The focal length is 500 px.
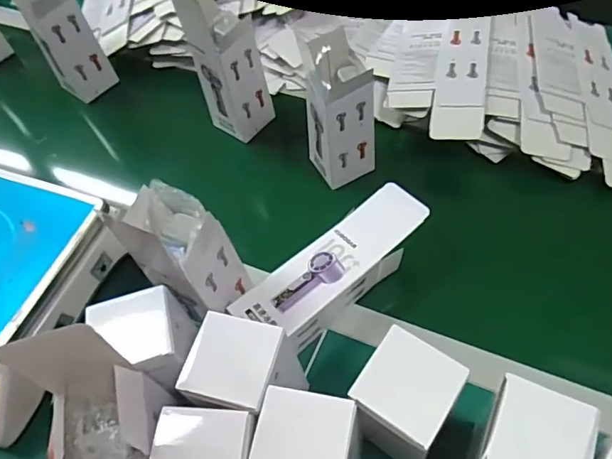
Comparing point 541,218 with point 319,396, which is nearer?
point 319,396

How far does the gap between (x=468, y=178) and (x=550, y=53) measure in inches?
8.75

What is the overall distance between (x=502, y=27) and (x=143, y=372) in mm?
702

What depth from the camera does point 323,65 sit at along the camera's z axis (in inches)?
23.79

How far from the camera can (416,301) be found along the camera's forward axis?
2.468 ft

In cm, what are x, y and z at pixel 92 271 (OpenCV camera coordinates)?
(-24.4, 4.8, 59.2)

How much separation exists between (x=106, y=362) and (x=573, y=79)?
2.288 ft

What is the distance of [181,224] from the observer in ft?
1.639

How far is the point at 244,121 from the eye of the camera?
2.448ft

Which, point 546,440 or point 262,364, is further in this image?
point 262,364

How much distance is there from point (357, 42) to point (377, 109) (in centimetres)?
12.9

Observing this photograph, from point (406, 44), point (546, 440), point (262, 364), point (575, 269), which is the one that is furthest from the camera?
point (406, 44)

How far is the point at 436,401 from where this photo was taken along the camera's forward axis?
0.380 m

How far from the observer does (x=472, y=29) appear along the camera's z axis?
0.747 m

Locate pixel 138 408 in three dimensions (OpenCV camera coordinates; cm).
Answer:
(-12.7, 13.7, 39.2)

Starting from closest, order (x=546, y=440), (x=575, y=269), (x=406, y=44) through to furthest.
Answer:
(x=546, y=440), (x=575, y=269), (x=406, y=44)

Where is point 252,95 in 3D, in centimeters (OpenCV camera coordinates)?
(-7.6, -19.4, 73.2)

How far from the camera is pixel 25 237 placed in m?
0.569

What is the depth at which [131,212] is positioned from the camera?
48.5 cm

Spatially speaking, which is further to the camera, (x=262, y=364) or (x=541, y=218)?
(x=541, y=218)

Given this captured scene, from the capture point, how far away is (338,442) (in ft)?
1.215

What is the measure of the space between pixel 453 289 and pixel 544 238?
150 millimetres

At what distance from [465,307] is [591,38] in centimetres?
46.6
